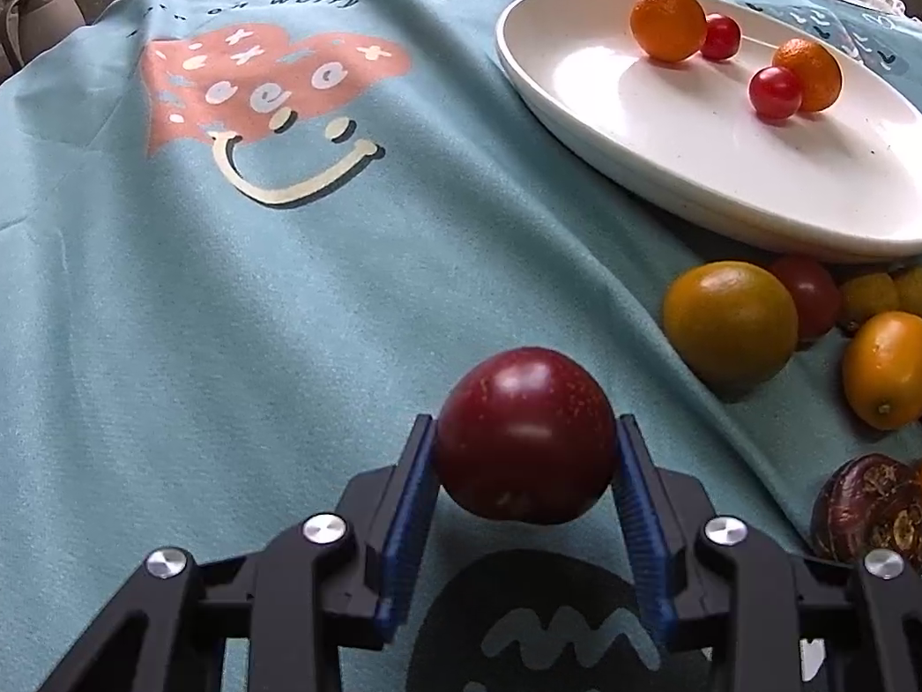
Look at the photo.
Query: To move the white oval plate at x=859, y=187 toward the frame edge it is already nearest, should the wrist yaw right or left?
Result: Left
Query: If this photo were flipped left-to-right, on which side would the white oval plate at x=859, y=187 appear, left or right?
Result: Left
